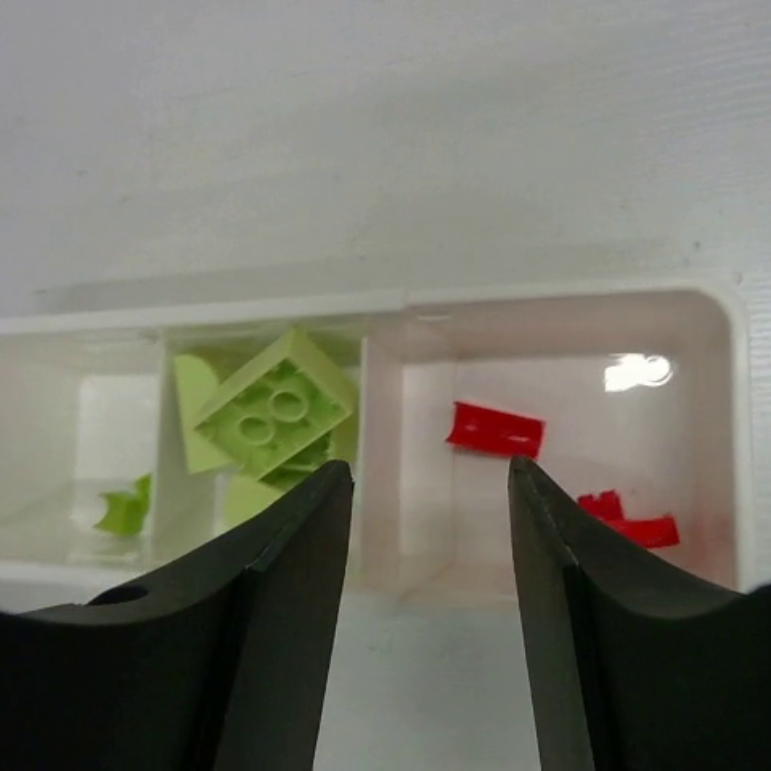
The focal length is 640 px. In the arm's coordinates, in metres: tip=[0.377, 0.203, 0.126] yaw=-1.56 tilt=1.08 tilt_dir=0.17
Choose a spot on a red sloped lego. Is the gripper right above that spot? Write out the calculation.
Red sloped lego: at (492, 432)
Spot straight below the gripper: (516, 484)
Offset right in the picture ≈ -0.006 m
Offset up in the picture ≈ 0.018 m
Picture right, in the arm's axes = (cos(yaw), sin(yaw)) = (cos(-1.56), sin(-1.56)) = (0.011, -1.000)
Picture up, in the arm's axes = (-sin(yaw), cos(yaw)) = (1.000, 0.011)
Move = offset right × picture right + offset up × picture up = -0.006 × (0.011, -1.000) + 0.018 × (1.000, 0.011) = (0.018, 0.006) m
New position = tip + move = (0.377, 0.203) + (0.018, 0.006) = (0.395, 0.209) m
Length of the move = √(0.018² + 0.006²) = 0.019 m
Lined up (within 0.02 m)? 0.019 < 0.02, so yes
